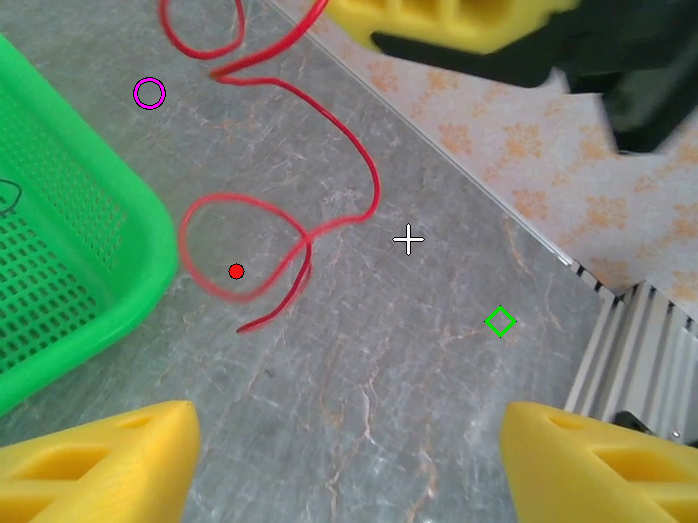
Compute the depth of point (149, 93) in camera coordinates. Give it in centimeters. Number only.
42
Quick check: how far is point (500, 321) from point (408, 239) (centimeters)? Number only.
13
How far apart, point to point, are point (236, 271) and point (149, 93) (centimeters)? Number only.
21
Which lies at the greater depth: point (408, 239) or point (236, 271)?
point (408, 239)
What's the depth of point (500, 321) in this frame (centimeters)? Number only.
44
